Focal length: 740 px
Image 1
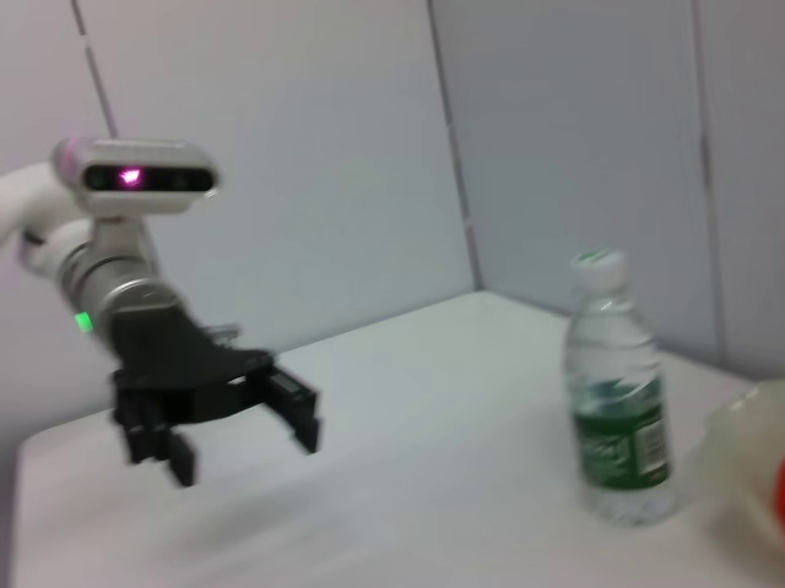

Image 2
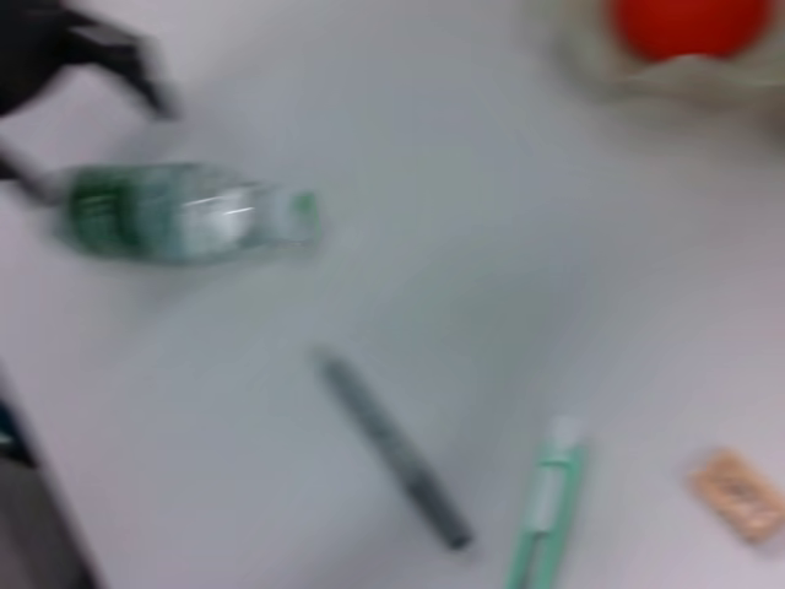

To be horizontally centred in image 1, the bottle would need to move left.
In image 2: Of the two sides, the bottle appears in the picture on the left.
